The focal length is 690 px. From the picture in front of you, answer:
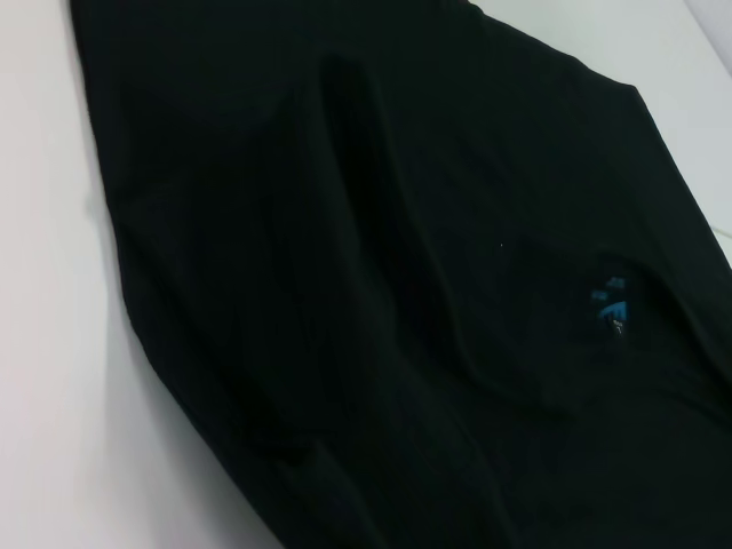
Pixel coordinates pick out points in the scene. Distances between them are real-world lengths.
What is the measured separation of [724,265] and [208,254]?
1.505 feet

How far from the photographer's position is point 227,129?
27.2cm

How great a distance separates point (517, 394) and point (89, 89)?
0.208 meters

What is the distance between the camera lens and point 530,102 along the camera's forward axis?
0.486 m

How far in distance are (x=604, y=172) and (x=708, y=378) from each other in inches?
6.23

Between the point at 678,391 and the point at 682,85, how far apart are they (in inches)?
19.60

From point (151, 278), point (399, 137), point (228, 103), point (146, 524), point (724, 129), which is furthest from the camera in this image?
point (724, 129)

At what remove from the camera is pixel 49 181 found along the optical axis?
0.217 metres

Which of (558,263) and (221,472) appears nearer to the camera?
(221,472)

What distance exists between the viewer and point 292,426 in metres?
0.222

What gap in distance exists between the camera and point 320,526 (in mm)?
206

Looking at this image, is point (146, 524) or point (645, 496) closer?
point (146, 524)

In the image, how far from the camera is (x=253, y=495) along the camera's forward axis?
0.673 ft

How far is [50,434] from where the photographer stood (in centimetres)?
17.9

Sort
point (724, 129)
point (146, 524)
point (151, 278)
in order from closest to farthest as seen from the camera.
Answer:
point (146, 524)
point (151, 278)
point (724, 129)

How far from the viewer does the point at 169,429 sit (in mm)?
200

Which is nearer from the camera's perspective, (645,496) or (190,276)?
(190,276)

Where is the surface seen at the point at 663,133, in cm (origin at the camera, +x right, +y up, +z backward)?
(28.0, 13.4, -64.5)

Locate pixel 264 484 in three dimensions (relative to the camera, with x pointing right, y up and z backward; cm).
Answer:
(-2.8, -6.1, -20.7)

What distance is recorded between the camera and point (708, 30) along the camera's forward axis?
1.010 meters

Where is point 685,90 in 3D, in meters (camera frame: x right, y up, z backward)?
(0.360, 0.207, -0.774)

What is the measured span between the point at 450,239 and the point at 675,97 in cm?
51.6

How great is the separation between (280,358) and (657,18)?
827mm
